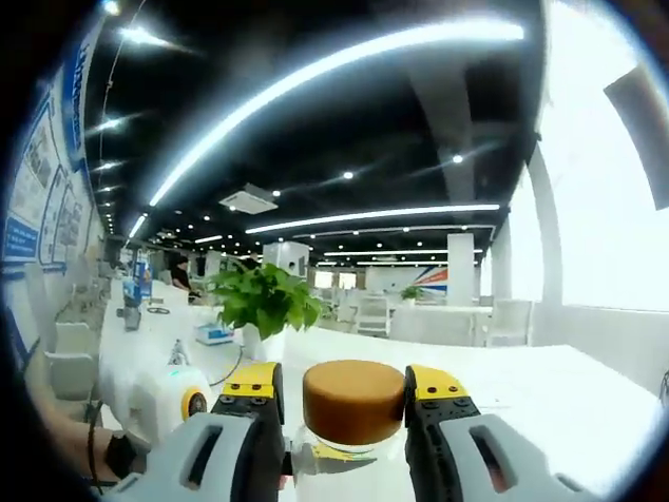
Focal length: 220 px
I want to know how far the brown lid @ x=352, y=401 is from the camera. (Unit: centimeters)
I'd say 7 centimeters.
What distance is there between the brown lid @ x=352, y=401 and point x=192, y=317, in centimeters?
Around 137 centimeters.
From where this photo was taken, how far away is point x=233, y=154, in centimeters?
About 287 centimeters.
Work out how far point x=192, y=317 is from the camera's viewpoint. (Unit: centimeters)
The depth is 109 centimeters.
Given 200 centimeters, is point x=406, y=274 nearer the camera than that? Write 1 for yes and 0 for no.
0
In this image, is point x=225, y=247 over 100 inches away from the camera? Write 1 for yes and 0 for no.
1
